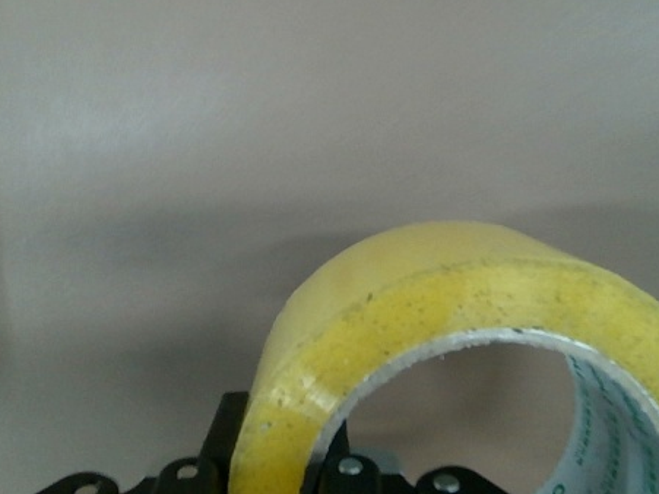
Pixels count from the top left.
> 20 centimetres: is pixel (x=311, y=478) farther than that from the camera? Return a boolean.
False
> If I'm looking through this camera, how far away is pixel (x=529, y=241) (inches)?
Approx. 5.3 inches
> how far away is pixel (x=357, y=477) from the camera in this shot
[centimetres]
Approx. 11.7 centimetres
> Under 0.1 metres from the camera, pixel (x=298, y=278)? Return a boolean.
False
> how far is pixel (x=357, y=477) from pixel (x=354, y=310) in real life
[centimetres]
Approx. 3.4 centimetres
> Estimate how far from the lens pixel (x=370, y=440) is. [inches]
Approx. 8.8 inches
